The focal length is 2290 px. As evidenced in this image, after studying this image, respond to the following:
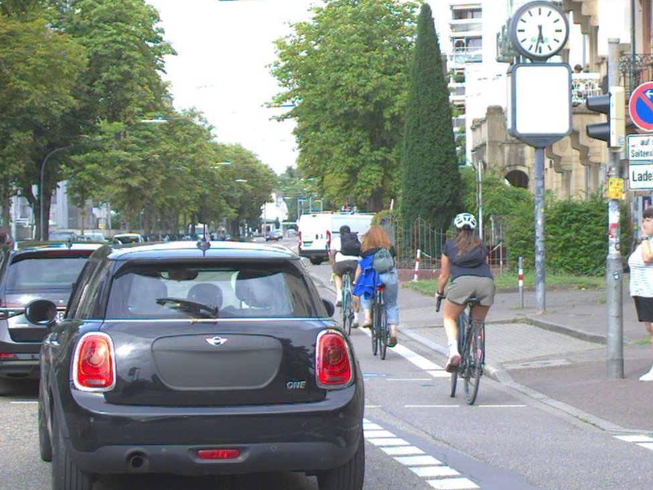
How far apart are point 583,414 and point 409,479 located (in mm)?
5530

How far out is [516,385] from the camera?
23.5 metres

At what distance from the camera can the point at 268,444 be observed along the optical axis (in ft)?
38.1

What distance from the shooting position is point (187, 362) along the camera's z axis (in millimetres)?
11589

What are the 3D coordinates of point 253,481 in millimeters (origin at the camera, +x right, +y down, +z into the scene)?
(-373, 1202, 11745)

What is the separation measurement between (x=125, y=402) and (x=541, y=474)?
339 cm

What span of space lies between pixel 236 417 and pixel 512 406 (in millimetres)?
8926

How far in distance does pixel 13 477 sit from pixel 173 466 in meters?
2.65

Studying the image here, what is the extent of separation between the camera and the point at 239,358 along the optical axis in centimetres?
1175

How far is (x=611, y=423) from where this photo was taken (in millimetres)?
18262

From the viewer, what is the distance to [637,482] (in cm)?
1357

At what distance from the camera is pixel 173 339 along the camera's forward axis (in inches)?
464

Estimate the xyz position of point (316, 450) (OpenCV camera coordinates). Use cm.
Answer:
(-5, 104, 1175)

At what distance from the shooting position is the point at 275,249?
12402 millimetres

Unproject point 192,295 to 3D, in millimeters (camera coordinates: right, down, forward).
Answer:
(-685, 254, 11756)

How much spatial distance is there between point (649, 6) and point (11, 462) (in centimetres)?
4427

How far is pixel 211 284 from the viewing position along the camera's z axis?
1448cm

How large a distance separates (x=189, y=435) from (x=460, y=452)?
4269mm
